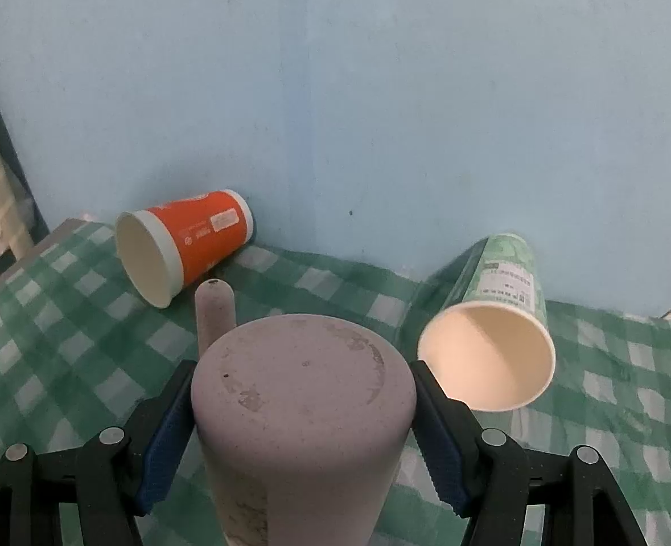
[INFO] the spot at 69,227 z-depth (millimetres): 383
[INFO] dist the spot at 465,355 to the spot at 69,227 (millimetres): 500
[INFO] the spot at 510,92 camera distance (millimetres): 211
